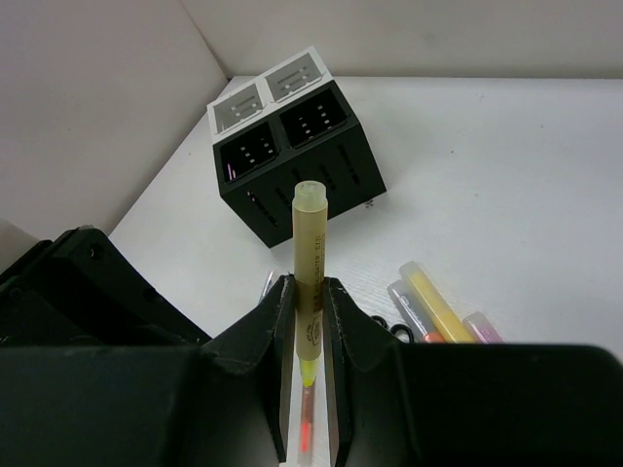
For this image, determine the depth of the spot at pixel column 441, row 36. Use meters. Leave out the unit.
0.562
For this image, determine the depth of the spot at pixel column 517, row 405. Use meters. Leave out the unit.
0.030
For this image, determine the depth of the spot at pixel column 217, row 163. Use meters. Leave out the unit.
0.506
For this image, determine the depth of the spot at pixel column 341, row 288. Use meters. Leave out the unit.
0.128
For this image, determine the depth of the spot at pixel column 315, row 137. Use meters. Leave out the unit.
0.449
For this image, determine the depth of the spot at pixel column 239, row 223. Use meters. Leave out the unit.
0.616
